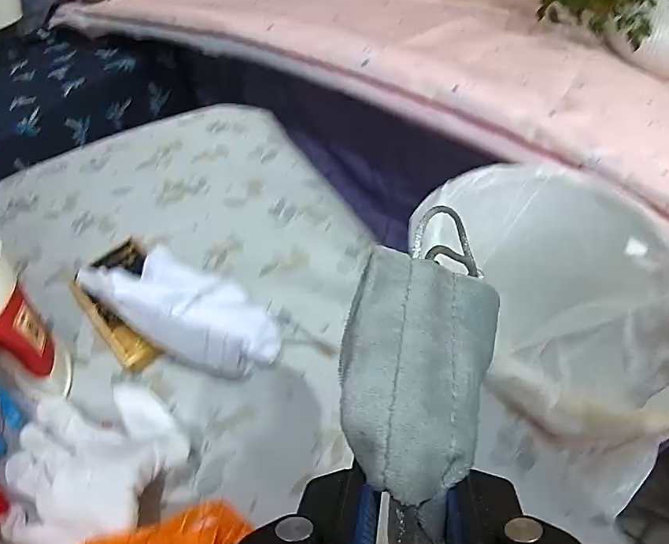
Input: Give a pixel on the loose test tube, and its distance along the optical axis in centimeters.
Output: I can't spot any loose test tube.
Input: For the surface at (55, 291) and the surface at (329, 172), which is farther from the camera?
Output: Ranking the surface at (55, 291) and the surface at (329, 172) by depth, the farther comes out as the surface at (329, 172).
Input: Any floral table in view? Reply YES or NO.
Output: YES
